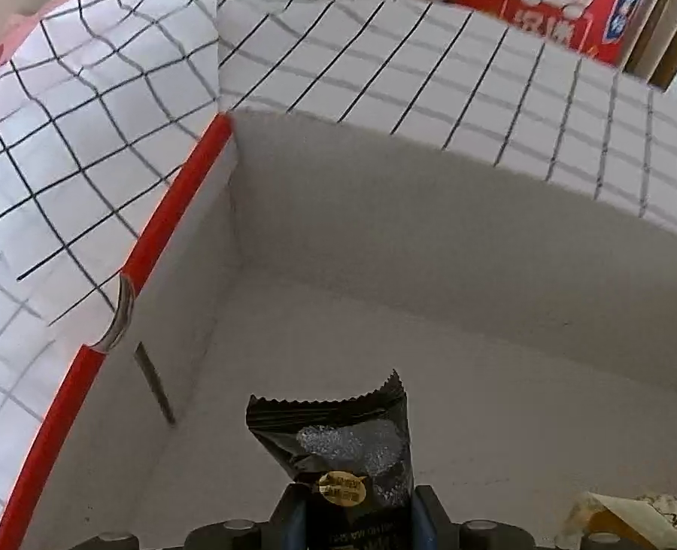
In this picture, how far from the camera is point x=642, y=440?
26.7 cm
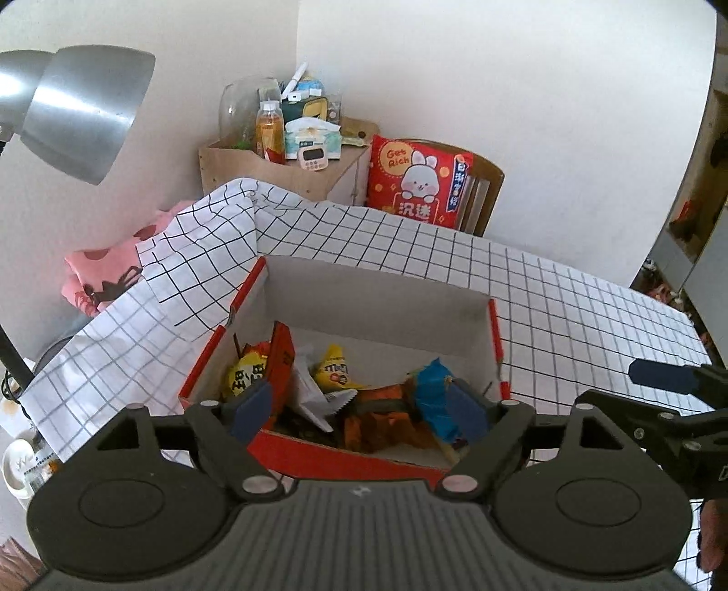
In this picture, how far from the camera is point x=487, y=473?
6.2 cm
